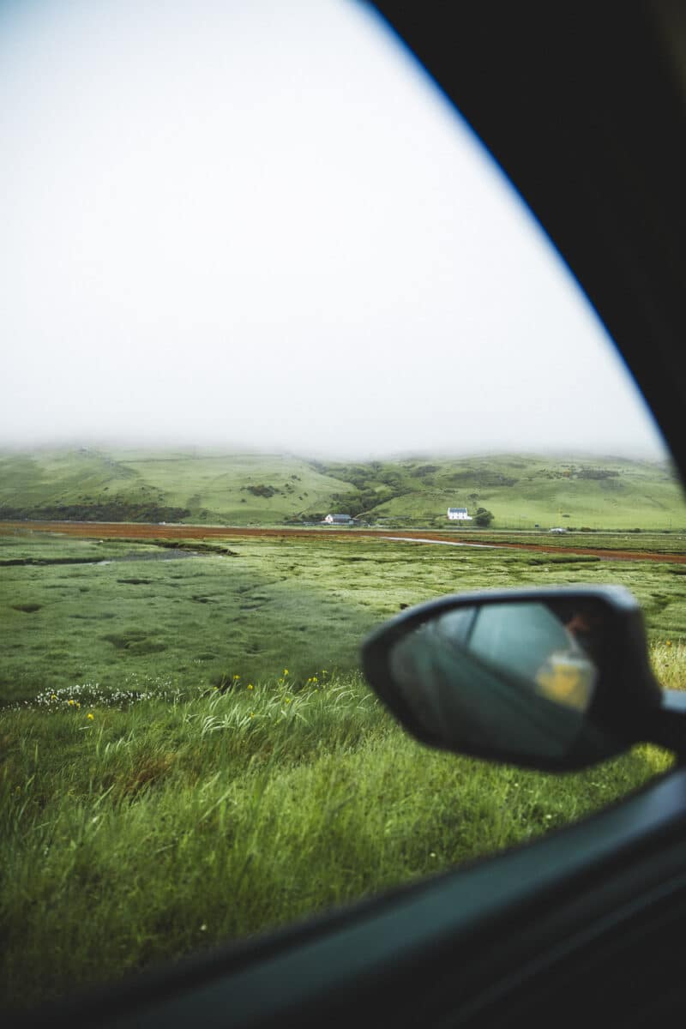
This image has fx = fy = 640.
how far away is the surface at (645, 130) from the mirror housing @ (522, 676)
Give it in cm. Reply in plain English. It's about 39.4 centimetres.
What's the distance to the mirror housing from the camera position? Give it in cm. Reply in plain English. Roughly 48.1 centimetres.
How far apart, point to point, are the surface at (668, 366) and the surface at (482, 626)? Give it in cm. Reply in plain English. Just about 24.4 centimetres.
